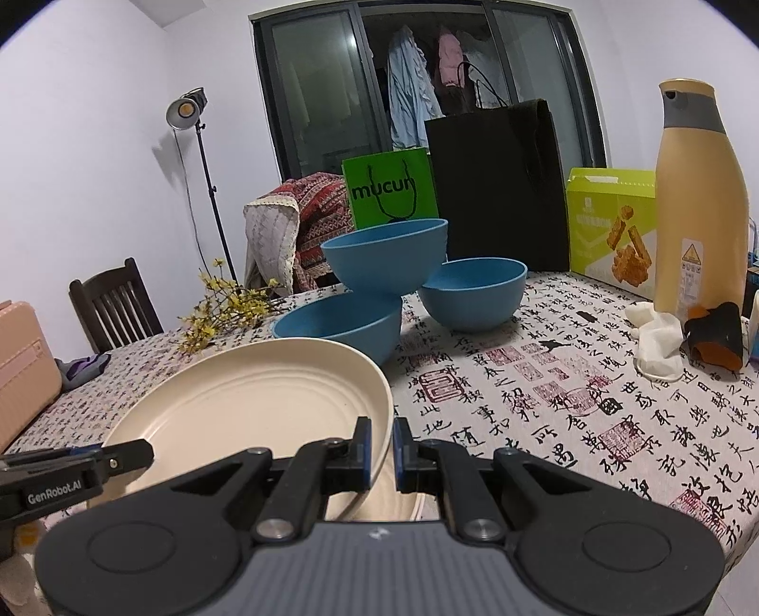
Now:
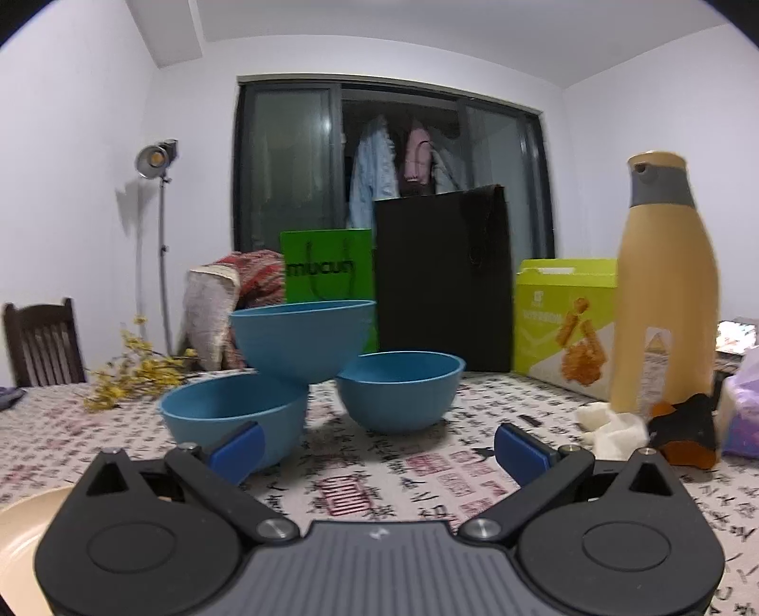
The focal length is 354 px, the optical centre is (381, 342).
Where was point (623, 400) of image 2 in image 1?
[665, 301]
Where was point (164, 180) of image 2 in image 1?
[199, 127]
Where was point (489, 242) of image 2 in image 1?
[538, 153]
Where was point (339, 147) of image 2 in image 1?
[370, 62]
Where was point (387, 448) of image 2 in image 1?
[469, 344]
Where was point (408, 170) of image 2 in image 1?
[443, 76]
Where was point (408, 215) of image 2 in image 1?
[460, 134]
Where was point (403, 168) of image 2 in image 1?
[438, 74]
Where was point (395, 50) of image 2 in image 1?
out of view
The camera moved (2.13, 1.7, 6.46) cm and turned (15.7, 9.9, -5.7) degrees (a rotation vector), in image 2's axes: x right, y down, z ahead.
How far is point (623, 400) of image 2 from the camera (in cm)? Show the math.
Same point in image 1: (665, 301)
Lens distortion: too large to triangulate
Depth by eye ≈ 34.1 cm
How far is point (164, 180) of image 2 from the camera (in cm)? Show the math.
Same point in image 1: (199, 127)
Lens distortion: too large to triangulate
Depth by eye ≈ 150.8 cm
